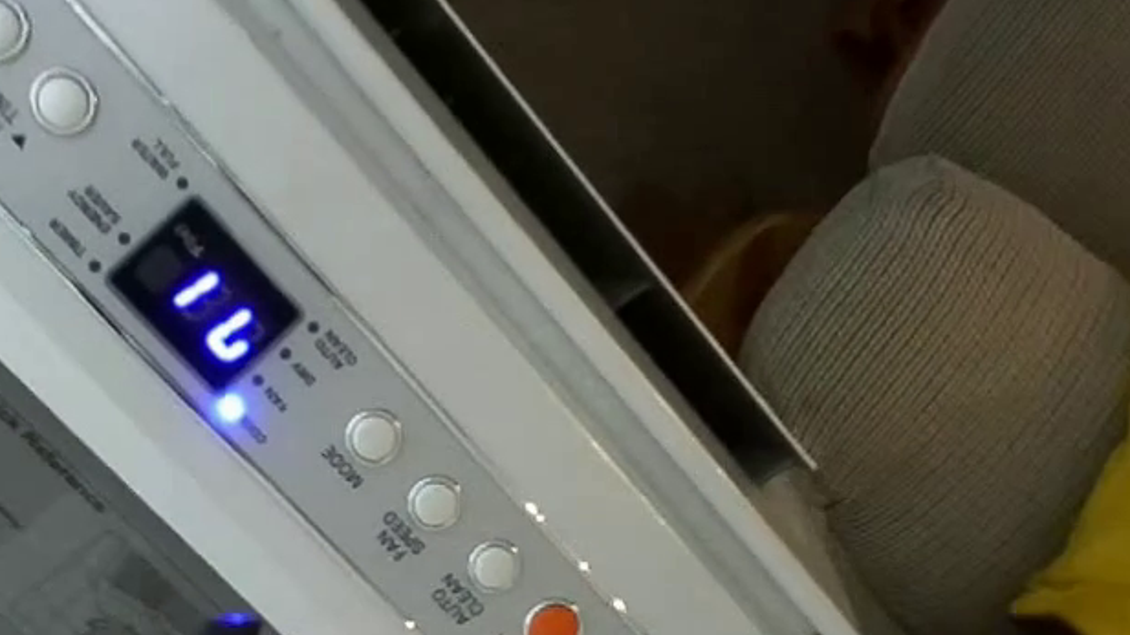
How broad is the dark square display at (189, 277)?
[A] 0.02 meters
[B] 0.04 meters
=> B
